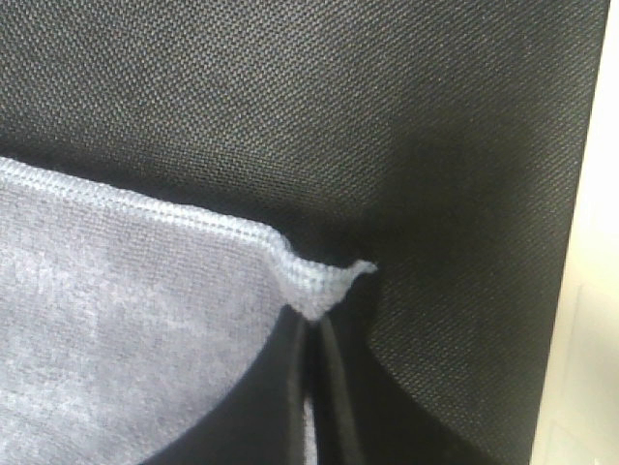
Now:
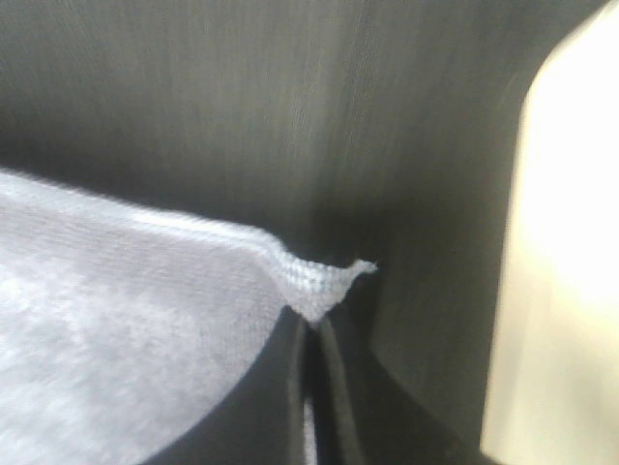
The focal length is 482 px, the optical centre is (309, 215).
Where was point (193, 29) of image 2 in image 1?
out of view
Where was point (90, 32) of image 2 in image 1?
out of view
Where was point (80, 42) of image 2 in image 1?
out of view
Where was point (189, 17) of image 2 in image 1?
out of view
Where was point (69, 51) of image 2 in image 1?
out of view
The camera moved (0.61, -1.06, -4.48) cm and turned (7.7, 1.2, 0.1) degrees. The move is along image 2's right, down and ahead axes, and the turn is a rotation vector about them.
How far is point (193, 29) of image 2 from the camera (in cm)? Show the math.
Same point in image 1: out of view, so can't triangulate
Estimated depth ~ 20.7 cm
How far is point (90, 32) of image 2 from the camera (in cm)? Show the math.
Same point in image 1: out of view, so can't triangulate
Estimated depth ~ 20.3 cm
